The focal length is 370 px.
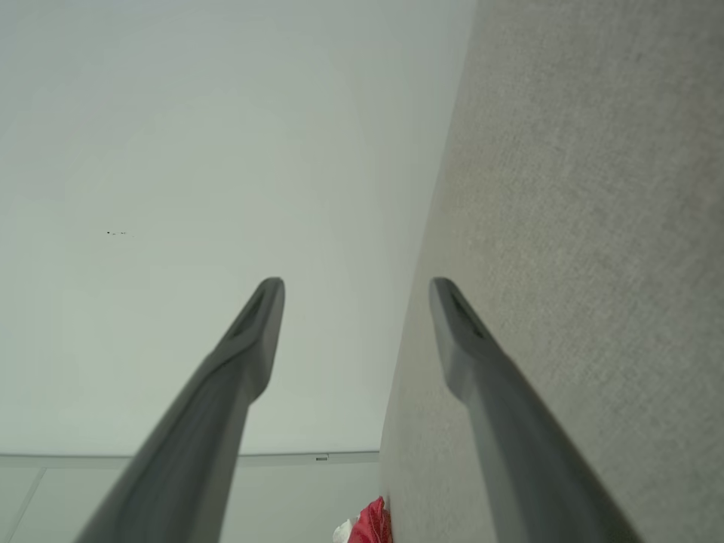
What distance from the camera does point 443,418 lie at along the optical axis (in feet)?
1.02

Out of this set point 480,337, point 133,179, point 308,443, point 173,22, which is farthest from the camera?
point 308,443

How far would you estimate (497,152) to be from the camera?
234 mm

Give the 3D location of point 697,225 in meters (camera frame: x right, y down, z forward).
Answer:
(0.107, -0.015, 0.116)

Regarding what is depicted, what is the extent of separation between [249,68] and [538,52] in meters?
0.44

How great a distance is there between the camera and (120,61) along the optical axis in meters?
0.49

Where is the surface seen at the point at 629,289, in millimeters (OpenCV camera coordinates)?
(101, 7, 139)

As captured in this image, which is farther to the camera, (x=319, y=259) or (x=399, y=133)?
(x=319, y=259)

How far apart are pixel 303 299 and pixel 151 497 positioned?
0.69 m

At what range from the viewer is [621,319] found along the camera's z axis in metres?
0.14

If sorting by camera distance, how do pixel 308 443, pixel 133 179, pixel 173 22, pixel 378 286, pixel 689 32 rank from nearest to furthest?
pixel 689 32, pixel 173 22, pixel 133 179, pixel 378 286, pixel 308 443

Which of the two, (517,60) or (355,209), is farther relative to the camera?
(355,209)

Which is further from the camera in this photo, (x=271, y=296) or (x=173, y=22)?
(x=173, y=22)

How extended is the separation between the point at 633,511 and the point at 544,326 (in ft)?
0.26

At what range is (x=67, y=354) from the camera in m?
0.76

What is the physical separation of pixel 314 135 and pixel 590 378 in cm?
51.8

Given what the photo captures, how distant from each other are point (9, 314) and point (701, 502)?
997 mm

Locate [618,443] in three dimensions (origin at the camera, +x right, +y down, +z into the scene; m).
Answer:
(0.100, 0.067, 0.143)

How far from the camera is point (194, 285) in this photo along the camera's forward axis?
0.70 m

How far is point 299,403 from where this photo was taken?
0.91 meters

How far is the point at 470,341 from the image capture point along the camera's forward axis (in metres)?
0.08

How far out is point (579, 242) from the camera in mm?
164

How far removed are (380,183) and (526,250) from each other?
0.45m
